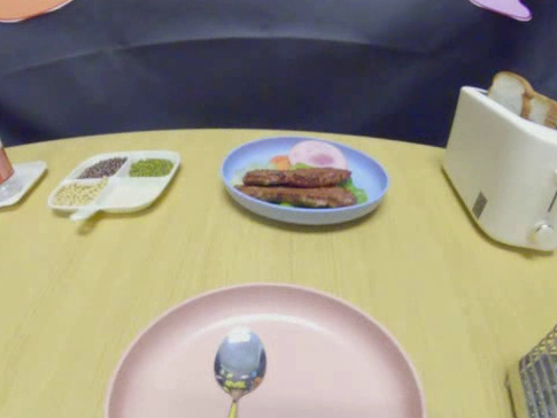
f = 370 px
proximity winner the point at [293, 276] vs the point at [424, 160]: the point at [293, 276]
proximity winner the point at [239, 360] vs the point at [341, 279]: the point at [239, 360]
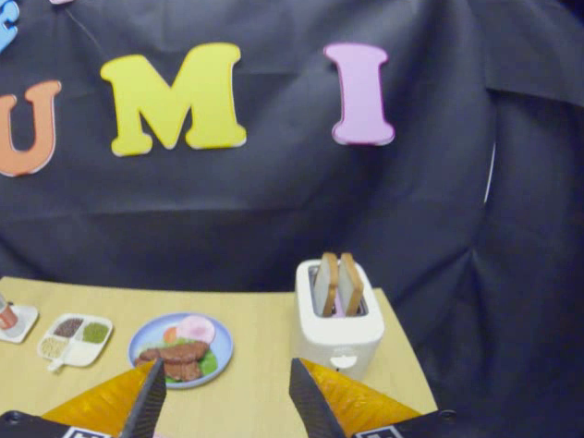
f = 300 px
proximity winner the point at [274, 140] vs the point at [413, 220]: the point at [274, 140]
